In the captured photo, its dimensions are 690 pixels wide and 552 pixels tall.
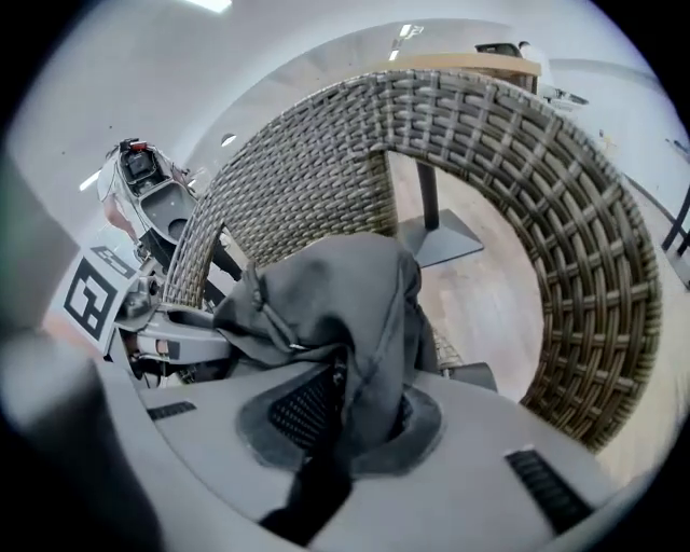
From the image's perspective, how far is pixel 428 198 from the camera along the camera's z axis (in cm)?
68.0

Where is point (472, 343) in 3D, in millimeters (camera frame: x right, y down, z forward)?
(450, 237, 472)

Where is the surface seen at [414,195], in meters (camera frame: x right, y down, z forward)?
(0.548, -0.663, 1.183)

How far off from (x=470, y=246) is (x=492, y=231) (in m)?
0.207

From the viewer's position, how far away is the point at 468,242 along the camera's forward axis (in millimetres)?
708

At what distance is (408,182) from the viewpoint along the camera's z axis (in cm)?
137.3

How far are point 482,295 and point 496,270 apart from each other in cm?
16.4

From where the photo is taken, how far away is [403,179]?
145.8cm

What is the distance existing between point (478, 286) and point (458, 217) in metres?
0.495

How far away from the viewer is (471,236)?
0.720m

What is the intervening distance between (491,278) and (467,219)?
447 millimetres

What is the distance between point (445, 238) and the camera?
0.764 meters

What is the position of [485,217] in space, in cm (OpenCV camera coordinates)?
(84.2, -36.5, 77.7)

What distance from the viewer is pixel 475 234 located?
0.729 m

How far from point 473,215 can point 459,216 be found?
94mm

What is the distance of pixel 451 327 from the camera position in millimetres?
542

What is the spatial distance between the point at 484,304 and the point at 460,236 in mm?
388

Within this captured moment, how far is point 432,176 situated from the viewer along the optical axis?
0.584m
